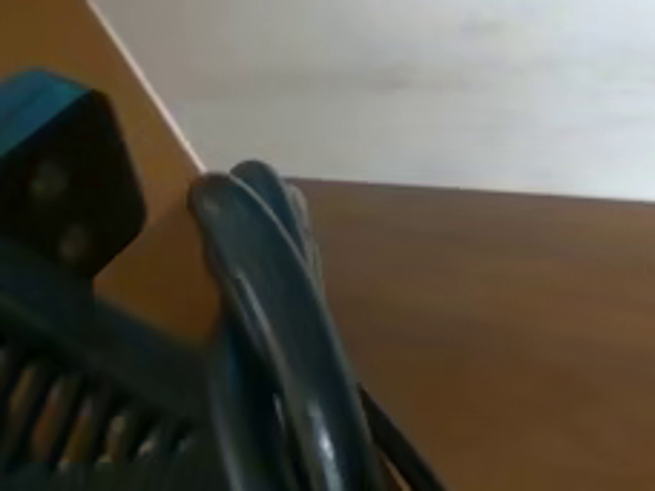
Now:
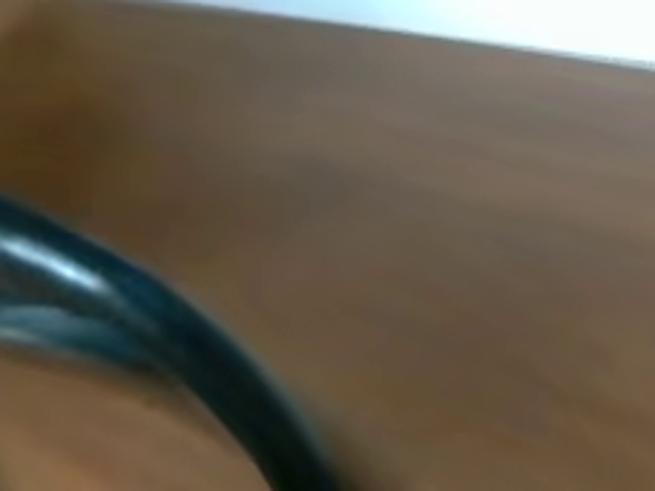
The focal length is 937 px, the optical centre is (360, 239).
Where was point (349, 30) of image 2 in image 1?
[481, 192]
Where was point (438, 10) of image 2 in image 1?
[565, 169]
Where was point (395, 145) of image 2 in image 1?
[537, 295]
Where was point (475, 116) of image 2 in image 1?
[611, 264]
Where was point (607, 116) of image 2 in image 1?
out of view
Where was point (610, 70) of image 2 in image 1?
out of view
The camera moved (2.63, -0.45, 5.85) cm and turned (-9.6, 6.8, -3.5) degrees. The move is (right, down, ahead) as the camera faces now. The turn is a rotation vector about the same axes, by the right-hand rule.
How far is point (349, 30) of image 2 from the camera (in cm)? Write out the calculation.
Same point in image 1: (481, 192)
Lens distortion: small
Corrected for the turn = (481, 192) rotated by (9.6, -6.8, 3.5) degrees = (378, 37)
Parallax in x = 378 − 349 = 29 px
Pixels from centre = 378 − 360 = 18 px
Depth = (focal length × move right − pixels from centre × move ahead) ÷ parallax = (937 × 2.63 − 18 × 5.85) ÷ 29 = (2464.31 − 105.3) ÷ 29 = 2359.01 ÷ 29 = 81.3 cm
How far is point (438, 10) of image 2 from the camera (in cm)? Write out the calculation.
Same point in image 1: (565, 169)
Lens distortion: small
Corrected for the turn = (565, 169) rotated by (9.6, -6.8, 3.5) degrees = (463, 20)
Parallax in x = 463 − 438 = 25 px
Pixels from centre = 463 − 360 = 103 px
Depth = (focal length × move right − pixels from centre × move ahead) ÷ parallax = (937 × 2.63 − 103 × 5.85) ÷ 25 = (2464.31 − 602.55) ÷ 25 = 1861.76 ÷ 25 = 74.5 cm
